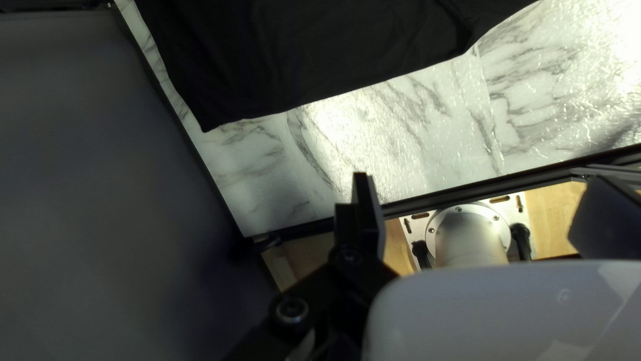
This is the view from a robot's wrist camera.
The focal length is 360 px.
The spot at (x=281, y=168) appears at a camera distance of 606 millimetres.
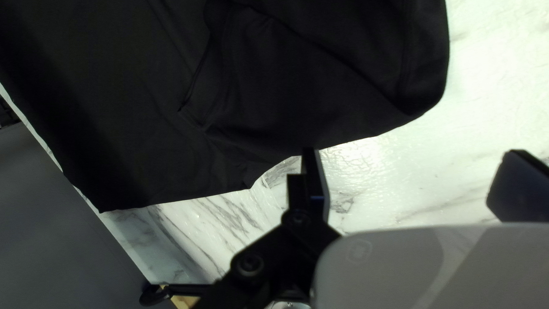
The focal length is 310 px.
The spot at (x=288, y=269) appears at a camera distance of 100 millimetres.
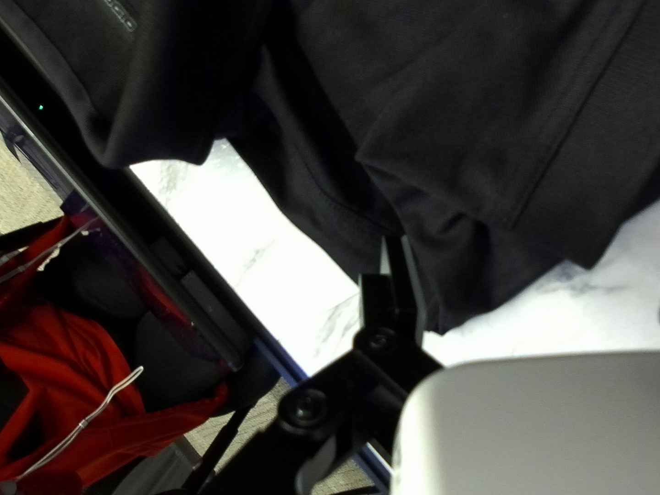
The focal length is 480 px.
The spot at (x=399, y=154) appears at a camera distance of 181 millimetres.
